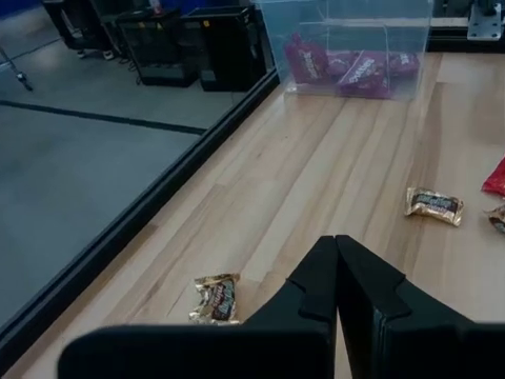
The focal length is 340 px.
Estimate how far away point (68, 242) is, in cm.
160.6
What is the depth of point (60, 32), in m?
3.521
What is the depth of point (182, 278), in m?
0.308
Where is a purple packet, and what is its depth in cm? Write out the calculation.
Location: (305, 54)
Edge pixels: (304, 42), (310, 84)
Span in pixels = sqrt((310 - 304)^2 + (84 - 42)^2) = 42 px
Actual span: about 6.1 cm
Distance from the camera = focal length * actual span / span in pixels = 340 * 6.1 / 42 = 49.4 cm
